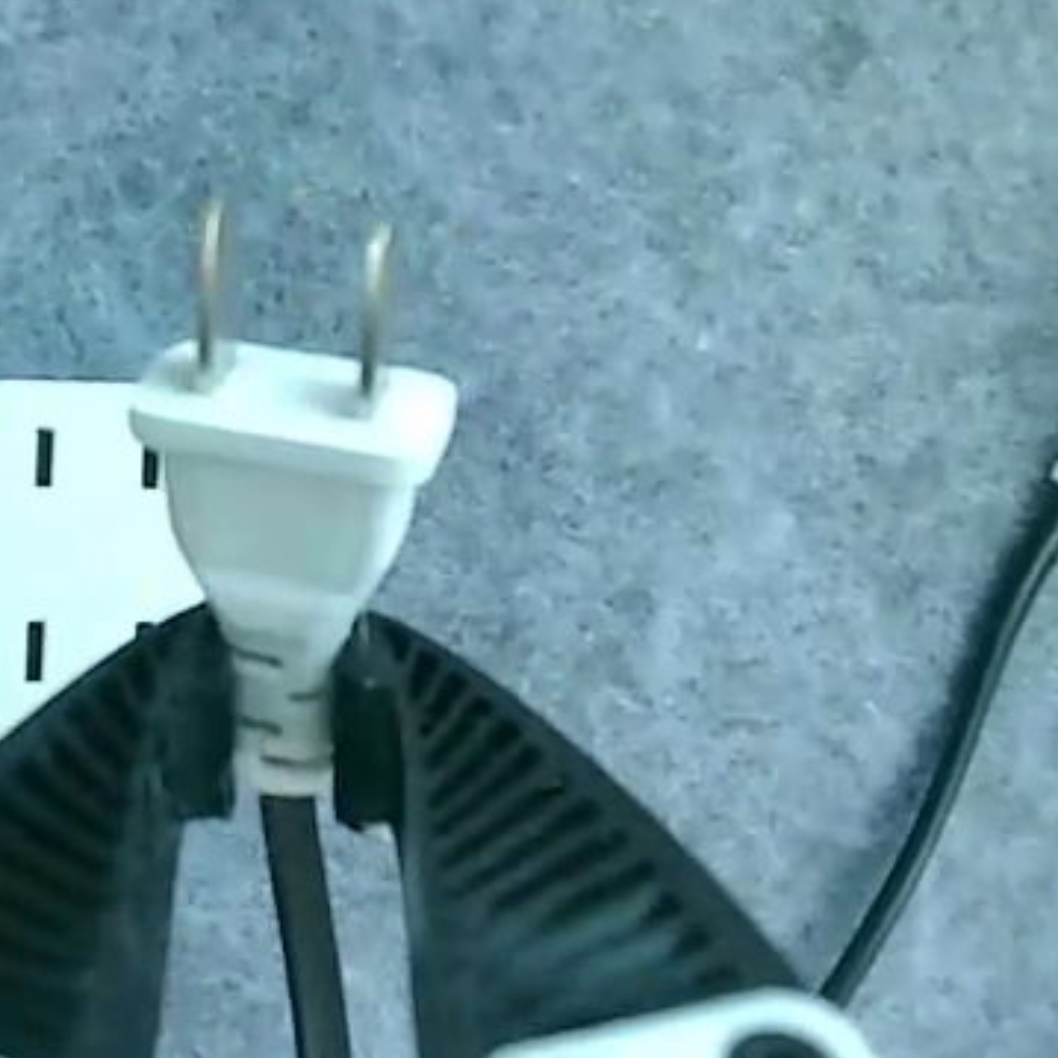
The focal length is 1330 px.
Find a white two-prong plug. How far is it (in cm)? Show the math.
Location: (299, 458)
Edge pixels: (160, 456), (402, 539)
Apparent size = √((402 − 160)² + (539 − 456)²) = 256 px
Real size ≈ 2.1 cm
Distance = focal length × real size ÷ apparent size = 1330 × 2.1 ÷ 256 = 10.9 cm
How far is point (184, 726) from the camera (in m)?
0.11
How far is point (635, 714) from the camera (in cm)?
17.1
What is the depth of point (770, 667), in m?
0.17
